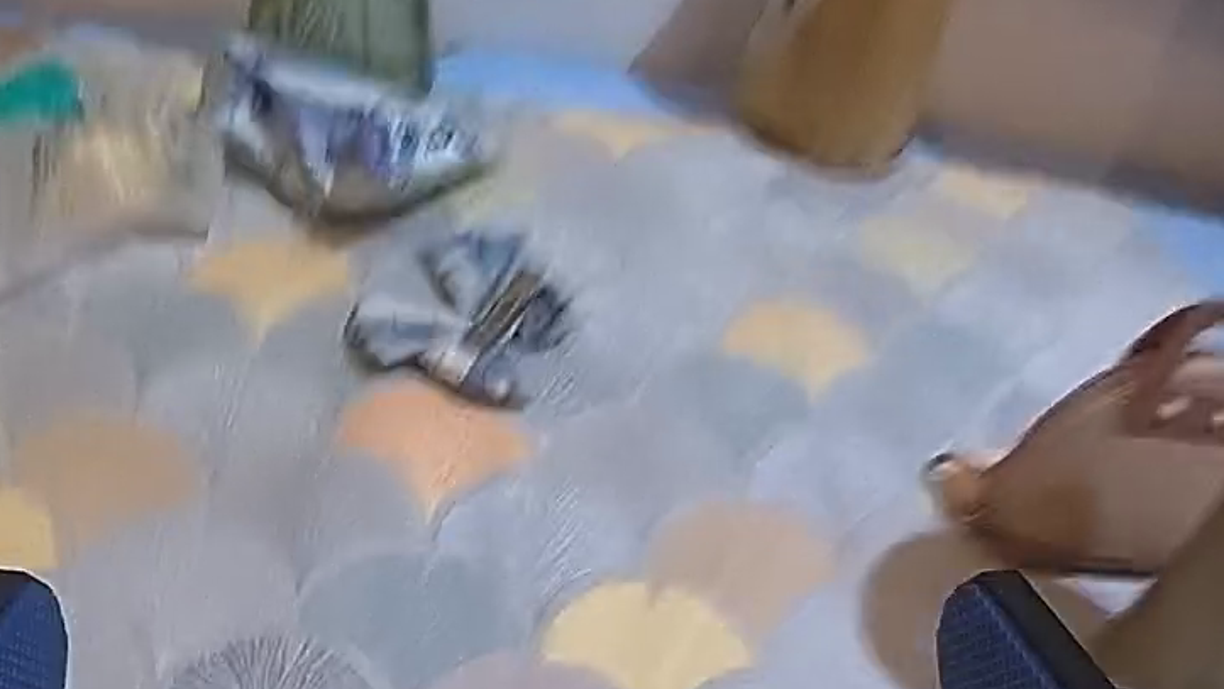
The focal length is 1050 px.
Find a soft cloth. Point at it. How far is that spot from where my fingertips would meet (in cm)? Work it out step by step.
Where the fingertips would meet: at (501, 565), depth: about 12.9 cm
Soft cloth: at (468, 305), depth: about 36.5 cm
Forward = object depth - fingertip depth = 36.5 - 12.9 = 23.6 cm
Right of the fingertips: about -1.0 cm
Down from the fingertips: about -2.7 cm
Distance = sqrt(forward^2 + right^2 + down^2) = sqrt(23.6^2 + (-1.0)^2 + (-2.7)^2) = 23.8 cm
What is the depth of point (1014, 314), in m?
0.411
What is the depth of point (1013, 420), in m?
0.359
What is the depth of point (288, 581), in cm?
27.7
